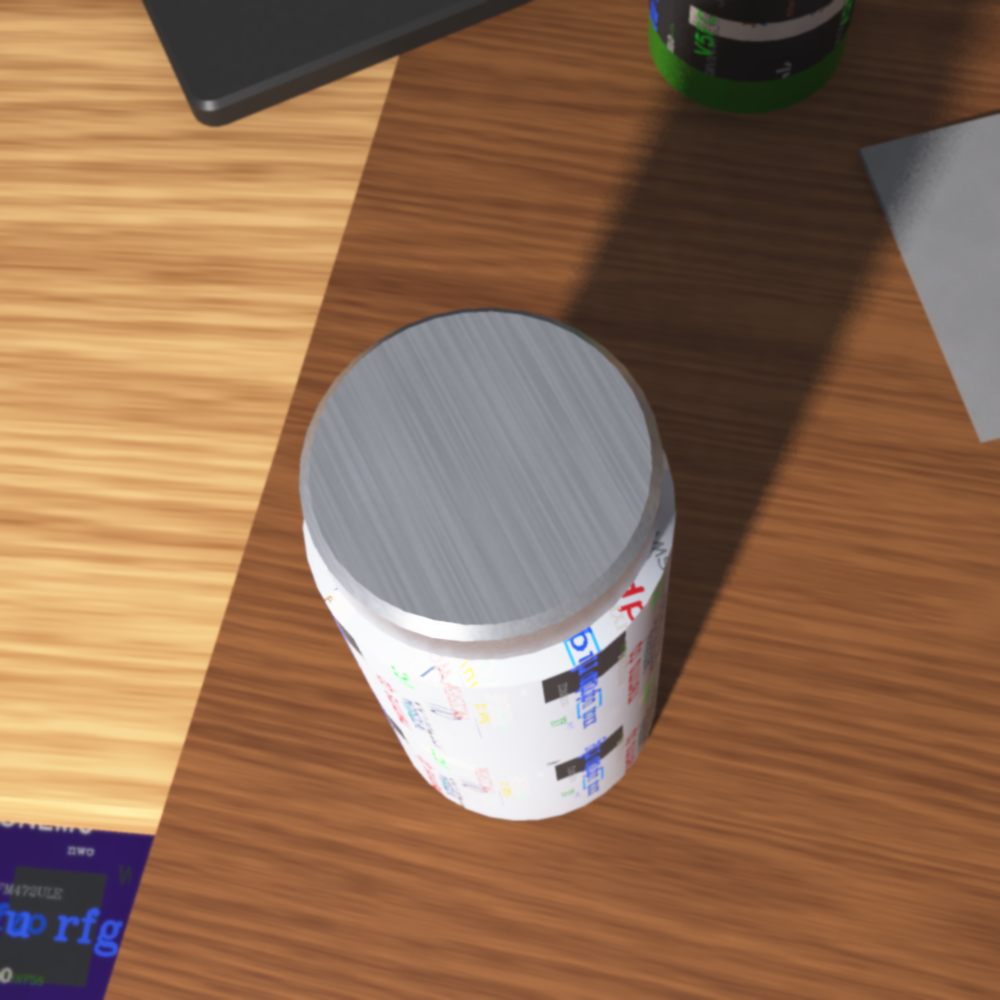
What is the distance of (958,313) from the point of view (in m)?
0.42

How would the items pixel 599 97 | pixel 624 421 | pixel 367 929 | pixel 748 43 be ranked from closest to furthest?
pixel 624 421, pixel 367 929, pixel 748 43, pixel 599 97

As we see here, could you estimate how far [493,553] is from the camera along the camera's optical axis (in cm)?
24.5

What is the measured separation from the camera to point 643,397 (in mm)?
256

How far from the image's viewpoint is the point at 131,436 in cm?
42.3

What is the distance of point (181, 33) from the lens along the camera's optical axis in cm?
46.4

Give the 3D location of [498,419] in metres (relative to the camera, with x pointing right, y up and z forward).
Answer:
(0.000, 0.014, 0.255)

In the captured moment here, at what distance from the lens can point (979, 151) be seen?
0.44 metres

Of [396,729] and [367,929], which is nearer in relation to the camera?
[396,729]

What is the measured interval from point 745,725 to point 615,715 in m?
0.08

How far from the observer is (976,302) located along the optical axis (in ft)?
1.37

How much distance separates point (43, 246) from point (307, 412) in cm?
10.3

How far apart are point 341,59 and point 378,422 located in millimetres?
237

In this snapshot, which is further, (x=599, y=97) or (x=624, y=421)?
(x=599, y=97)

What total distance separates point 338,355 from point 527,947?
0.17m

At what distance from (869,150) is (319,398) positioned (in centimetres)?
17.7

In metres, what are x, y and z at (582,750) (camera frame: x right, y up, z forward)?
(0.017, -0.053, 0.315)

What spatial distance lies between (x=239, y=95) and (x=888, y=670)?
25.5 centimetres

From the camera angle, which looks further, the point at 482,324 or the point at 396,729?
the point at 396,729

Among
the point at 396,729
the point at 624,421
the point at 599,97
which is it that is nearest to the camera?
the point at 624,421

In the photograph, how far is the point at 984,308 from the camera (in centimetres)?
41.6

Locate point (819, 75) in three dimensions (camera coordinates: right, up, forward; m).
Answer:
(0.095, 0.127, 0.444)

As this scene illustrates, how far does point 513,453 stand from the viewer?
252 millimetres
